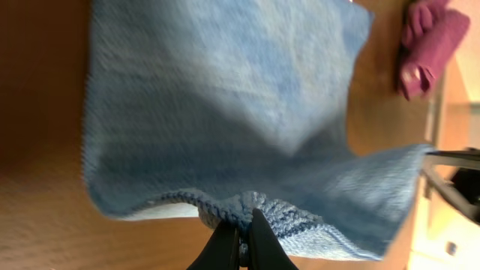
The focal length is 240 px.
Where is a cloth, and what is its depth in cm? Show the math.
Position in the image: (436, 28)
Edges: (402, 35), (447, 62)
Size in the image = √((447 - 402)² + (62 - 35)²) = 52 px
Physical size ≈ 9.9 cm
Depth = focal length · physical size / size in the image = 240 · 9.9 / 52 = 45.7 cm
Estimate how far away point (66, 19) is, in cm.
11.0
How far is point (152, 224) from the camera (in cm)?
15.0
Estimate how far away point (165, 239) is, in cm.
15.7
